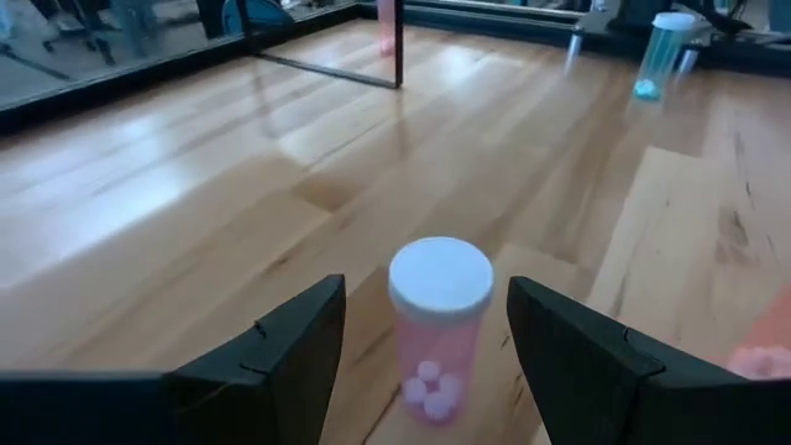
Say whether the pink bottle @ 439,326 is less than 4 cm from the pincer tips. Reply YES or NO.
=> YES
